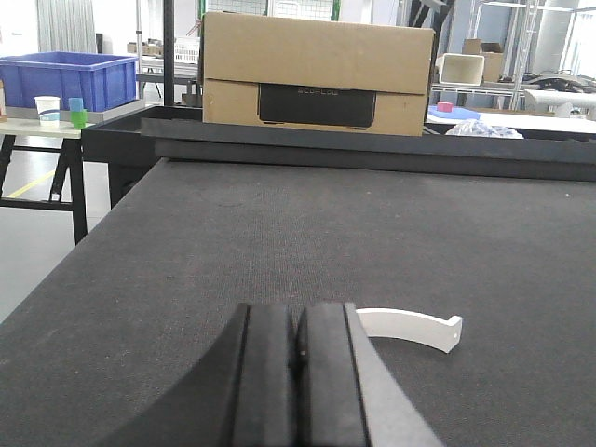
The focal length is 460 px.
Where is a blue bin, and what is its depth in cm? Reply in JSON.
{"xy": [68, 78], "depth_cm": 135.8}
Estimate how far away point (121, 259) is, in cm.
51.0
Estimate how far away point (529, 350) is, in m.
0.388
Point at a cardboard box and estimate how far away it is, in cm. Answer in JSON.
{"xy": [317, 74], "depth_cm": 90.6}
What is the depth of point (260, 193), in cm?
75.7
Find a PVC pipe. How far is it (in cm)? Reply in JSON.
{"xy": [410, 326], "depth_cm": 38.9}
